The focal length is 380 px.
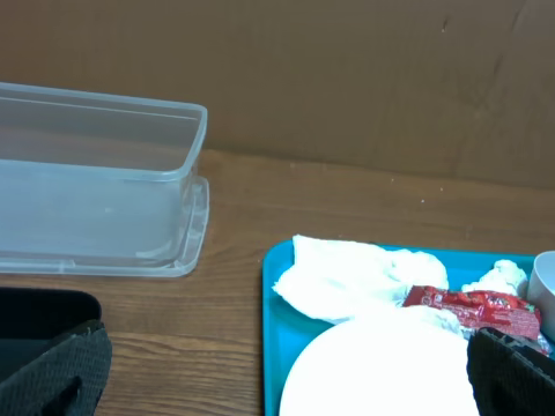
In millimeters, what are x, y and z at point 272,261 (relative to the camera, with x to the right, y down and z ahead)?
(-5, 52, 362)

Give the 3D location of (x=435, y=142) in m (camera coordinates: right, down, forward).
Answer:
(0.259, -0.107, 0.606)

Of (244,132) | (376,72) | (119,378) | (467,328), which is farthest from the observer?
(244,132)

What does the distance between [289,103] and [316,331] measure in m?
0.38

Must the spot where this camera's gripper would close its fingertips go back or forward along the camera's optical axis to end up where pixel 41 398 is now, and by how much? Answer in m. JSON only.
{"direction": "back", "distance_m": 0.023}

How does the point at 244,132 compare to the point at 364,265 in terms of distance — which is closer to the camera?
the point at 364,265

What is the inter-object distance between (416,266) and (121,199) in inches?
11.09

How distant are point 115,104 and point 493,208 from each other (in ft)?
1.76

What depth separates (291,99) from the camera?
573 millimetres

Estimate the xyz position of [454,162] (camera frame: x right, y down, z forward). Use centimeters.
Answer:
(30.1, -7.7, 62.3)

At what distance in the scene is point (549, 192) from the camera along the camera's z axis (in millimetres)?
636

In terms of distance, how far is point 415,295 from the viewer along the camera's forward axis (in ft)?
1.03

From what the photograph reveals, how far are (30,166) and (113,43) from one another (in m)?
0.32

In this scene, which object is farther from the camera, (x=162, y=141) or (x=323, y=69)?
(x=323, y=69)

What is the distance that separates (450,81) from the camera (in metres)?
0.56

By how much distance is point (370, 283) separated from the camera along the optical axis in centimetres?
34.5

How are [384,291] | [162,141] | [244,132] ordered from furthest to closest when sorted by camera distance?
[244,132], [162,141], [384,291]

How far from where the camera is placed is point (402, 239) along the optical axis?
451 millimetres

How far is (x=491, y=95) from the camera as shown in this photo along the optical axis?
1.854 feet

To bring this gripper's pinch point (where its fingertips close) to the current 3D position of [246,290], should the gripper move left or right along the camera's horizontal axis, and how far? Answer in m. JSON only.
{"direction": "left", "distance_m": 0.030}

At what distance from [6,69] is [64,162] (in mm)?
219

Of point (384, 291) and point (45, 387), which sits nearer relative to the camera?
point (45, 387)

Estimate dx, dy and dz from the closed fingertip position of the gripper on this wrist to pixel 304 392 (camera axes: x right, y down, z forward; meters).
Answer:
(0.015, 0.084, 0.144)

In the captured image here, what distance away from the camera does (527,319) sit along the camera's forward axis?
0.31m

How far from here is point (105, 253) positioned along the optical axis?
13.81 inches

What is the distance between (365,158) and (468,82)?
0.625 feet

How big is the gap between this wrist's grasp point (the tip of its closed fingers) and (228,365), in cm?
20.0
